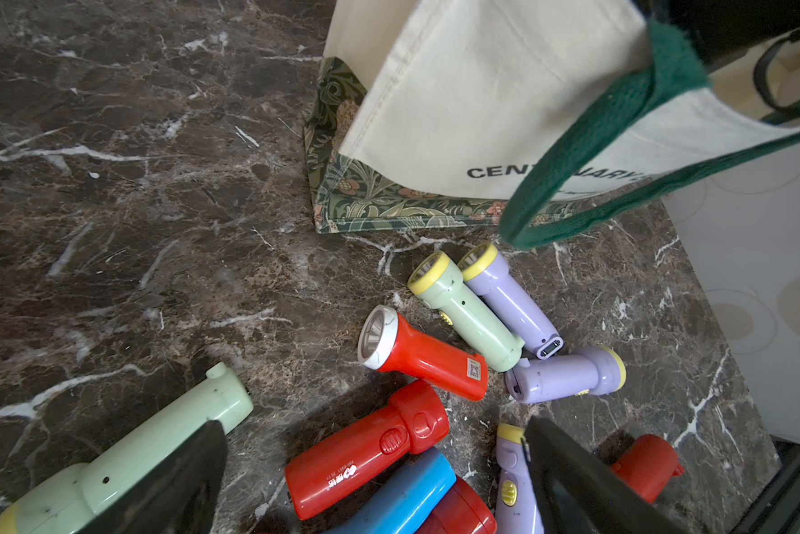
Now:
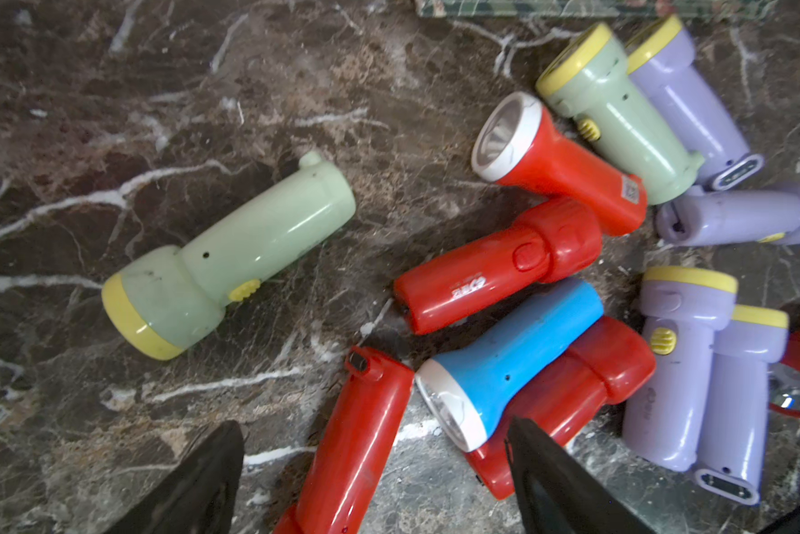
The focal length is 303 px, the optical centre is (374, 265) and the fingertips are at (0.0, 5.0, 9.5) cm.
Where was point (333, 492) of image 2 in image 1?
out of view
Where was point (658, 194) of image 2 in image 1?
[498, 366]
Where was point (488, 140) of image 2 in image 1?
[368, 334]
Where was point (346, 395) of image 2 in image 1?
out of view
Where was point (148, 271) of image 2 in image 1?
[45, 508]
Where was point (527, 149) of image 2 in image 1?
[391, 349]
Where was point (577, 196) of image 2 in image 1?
[433, 378]
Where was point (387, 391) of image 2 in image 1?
out of view
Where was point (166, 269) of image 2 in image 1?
[64, 503]
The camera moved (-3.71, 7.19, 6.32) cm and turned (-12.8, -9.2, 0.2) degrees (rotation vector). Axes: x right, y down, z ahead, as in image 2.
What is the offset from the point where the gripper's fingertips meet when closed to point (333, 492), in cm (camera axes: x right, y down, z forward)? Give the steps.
Match in image 1: out of view, so can't triangulate
Depth by eye ≈ 14.9 cm
Right of the camera ≈ -2.0 cm
Down from the camera ≈ 10.5 cm
From the fingertips = (right, down, depth) − fingertips = (-2.0, 10.5, 14.9) − (0.0, 5.0, 9.5) = (-2.0, 5.5, 5.4) cm
If I closed now, would that point be between the fingertips? no
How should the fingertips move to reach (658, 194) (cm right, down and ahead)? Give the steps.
Match in image 1: (498, 366)
Lens distortion: small
Without the rotation = (498, 366) rotated by (12.8, 9.2, -0.2) degrees = (552, 299)
Parallax in x = 552 − 658 = -106 px
Pixels from centre = 552 − 374 = 178 px
Depth = (focal length × move right − pixels from centre × move ahead) ÷ parallax = (303 × (-3.71) − 178 × 6.32) ÷ (-106) = (-1124.13 − 1124.96) ÷ (-106) = -2249.09 ÷ (-106) = 21.2 cm
Right of the camera ≈ 19.9 cm
Down from the camera ≈ -4.6 cm
From the fingertips = (right, down, depth) − fingertips = (19.9, -4.6, 21.2) − (0.0, 5.0, 9.5) = (19.9, -9.6, 11.7) cm
If I closed now, would that point be between the fingertips? no
